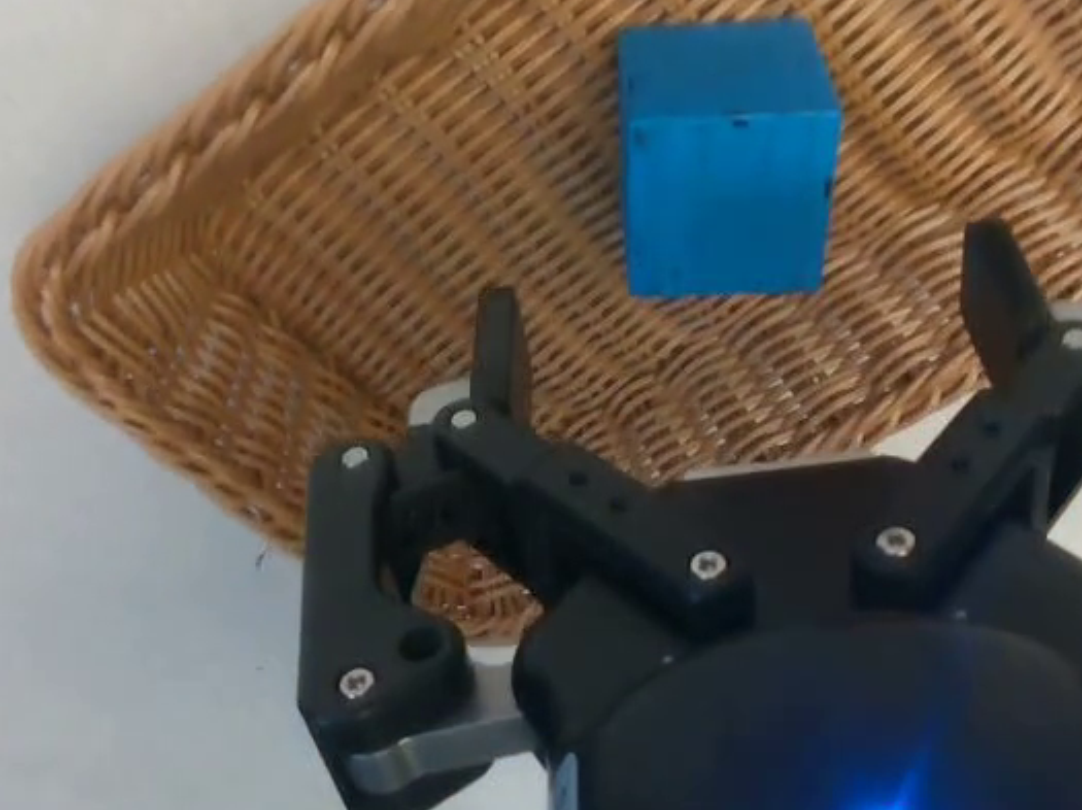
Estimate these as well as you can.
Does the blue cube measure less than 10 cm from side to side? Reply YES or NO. YES.
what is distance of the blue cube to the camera About 29.4 cm.
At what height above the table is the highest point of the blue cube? About 6.1 cm.
